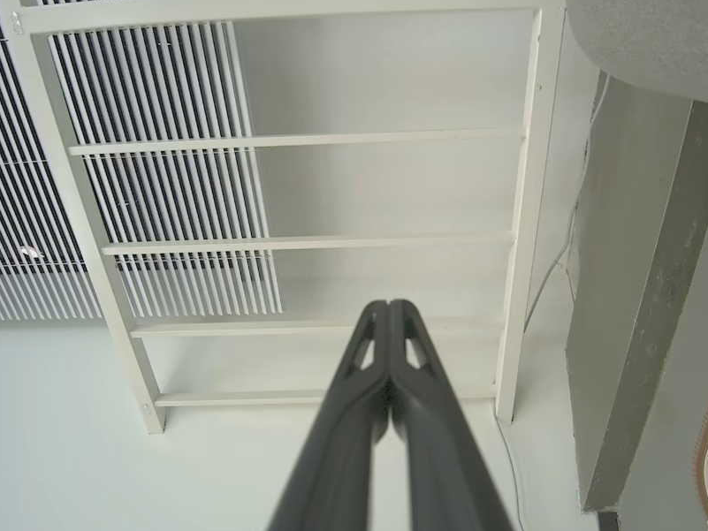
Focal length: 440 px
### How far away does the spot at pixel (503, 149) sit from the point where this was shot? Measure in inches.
Approximately 39.4 inches

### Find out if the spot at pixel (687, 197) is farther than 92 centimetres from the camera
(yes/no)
No

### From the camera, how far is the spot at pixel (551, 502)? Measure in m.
Approximately 0.956 metres

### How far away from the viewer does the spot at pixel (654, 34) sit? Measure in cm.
Approximately 26.7 centimetres

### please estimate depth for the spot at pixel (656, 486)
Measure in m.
Approximately 0.783 metres

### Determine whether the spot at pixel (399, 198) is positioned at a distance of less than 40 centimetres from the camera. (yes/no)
No

